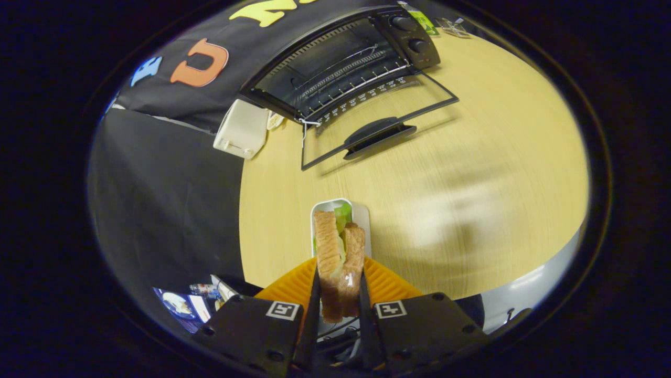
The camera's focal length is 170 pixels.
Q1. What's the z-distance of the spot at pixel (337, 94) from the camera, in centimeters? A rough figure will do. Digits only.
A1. 28

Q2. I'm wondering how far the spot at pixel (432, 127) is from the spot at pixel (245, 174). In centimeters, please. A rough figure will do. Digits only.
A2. 58

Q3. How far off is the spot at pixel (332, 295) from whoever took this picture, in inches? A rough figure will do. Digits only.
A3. 4

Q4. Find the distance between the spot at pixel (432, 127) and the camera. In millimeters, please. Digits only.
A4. 198

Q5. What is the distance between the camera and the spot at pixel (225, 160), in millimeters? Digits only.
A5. 689

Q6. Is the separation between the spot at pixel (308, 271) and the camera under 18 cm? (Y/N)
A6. Y

